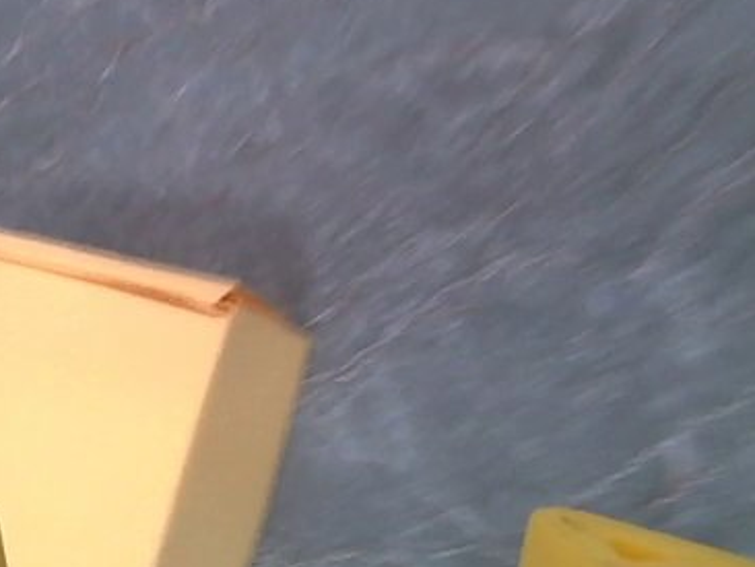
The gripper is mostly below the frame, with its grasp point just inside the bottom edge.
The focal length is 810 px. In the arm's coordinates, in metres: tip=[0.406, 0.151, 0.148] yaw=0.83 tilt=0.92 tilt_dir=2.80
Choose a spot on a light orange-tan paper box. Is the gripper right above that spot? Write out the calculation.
Light orange-tan paper box: pixel (108, 398)
Where the gripper would land: (501, 547)
Gap right in the picture ≈ -0.092 m
Gap up in the picture ≈ 0.039 m
Picture right, in the arm's axes = (cos(yaw), sin(yaw)) = (cos(0.83), sin(0.83)) = (0.675, 0.738)
Picture up, in the arm's axes = (-sin(yaw), cos(yaw)) = (-0.738, 0.675)
Move = gap right · picture right + gap up · picture up = -0.092 · (0.675, 0.738) + 0.039 · (-0.738, 0.675) = (-0.091, -0.042) m
Target = tip + move = (0.406, 0.151) + (-0.091, -0.042) = (0.315, 0.109) m
Distance to move = √((-0.091)² + (-0.042)²) = 0.100 m
Lined up (within 0.02 m)? 0.100 ≥ 0.02, so no
